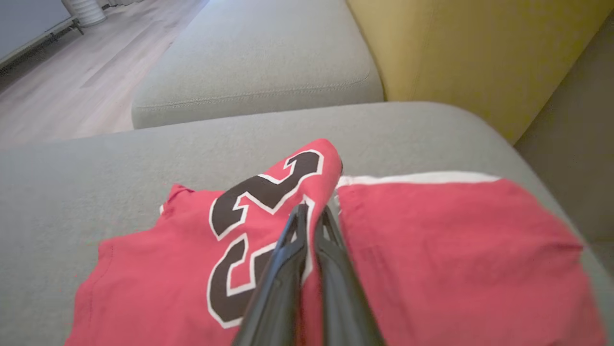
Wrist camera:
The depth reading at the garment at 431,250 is 0.16 m.
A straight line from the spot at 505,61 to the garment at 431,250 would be 0.41 m long.
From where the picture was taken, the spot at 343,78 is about 0.46 m away.
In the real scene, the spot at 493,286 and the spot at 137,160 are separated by 0.38 m, point to point.
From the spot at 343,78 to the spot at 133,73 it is 1.57 m.
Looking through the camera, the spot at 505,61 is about 0.37 m away.
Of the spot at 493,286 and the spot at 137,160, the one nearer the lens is the spot at 493,286.
